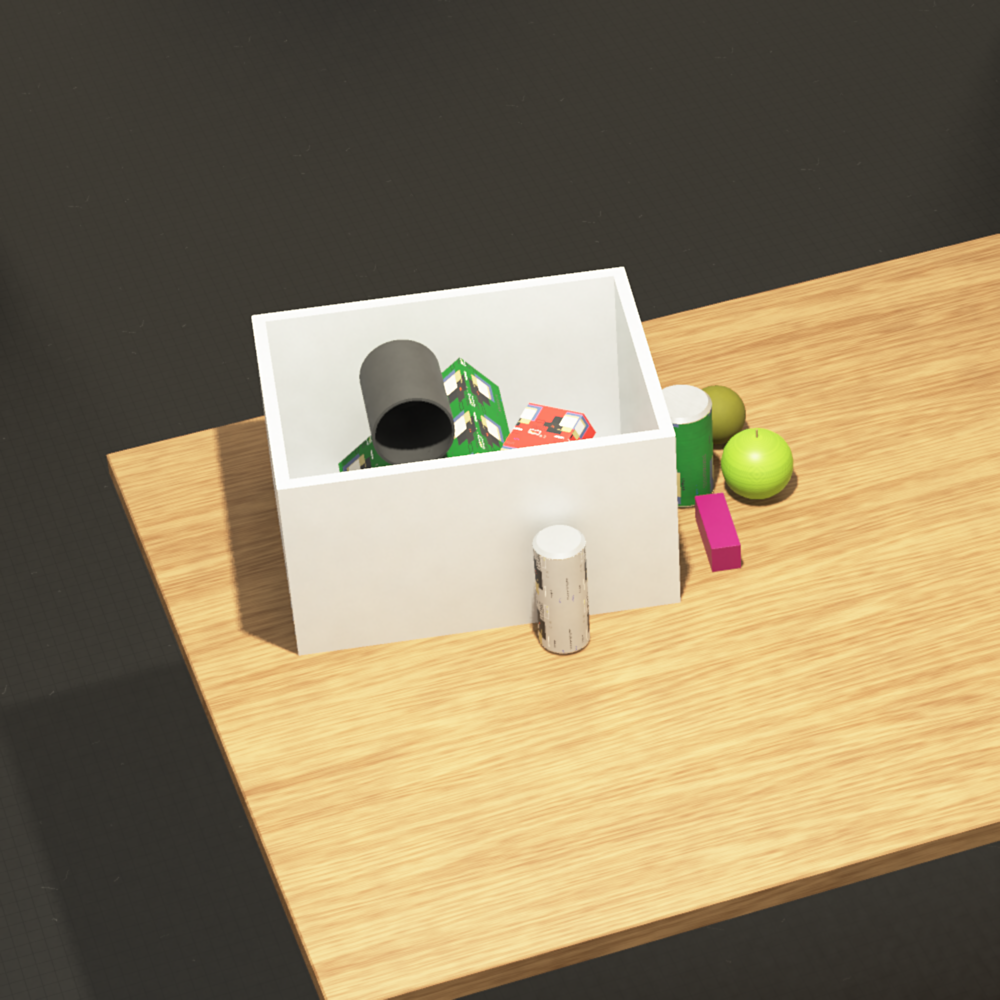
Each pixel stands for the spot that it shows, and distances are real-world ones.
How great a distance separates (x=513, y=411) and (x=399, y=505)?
0.347 metres

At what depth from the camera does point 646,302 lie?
192.87 inches

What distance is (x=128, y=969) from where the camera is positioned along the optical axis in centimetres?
390.9

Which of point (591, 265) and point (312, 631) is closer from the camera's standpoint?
point (312, 631)

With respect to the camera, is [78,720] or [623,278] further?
[78,720]

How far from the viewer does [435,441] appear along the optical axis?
3.374 metres

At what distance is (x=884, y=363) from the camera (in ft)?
12.252

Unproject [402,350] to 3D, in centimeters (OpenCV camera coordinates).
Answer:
(-10.0, -15.3, 338.3)

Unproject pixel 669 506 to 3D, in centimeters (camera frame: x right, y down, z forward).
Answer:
(17.2, 0.7, 335.2)

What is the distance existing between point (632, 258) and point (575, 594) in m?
1.724

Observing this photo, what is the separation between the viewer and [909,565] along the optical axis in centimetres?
345.9

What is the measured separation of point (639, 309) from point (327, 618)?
1607 millimetres

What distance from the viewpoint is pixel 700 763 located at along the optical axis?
10.646ft

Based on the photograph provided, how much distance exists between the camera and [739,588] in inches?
135.68

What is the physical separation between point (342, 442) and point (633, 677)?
46.8 centimetres

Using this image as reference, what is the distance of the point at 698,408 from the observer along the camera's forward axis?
3489mm

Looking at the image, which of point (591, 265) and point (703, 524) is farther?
point (591, 265)

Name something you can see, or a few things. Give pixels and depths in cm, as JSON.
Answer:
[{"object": "can", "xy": [561, 589], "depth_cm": 332.3}]
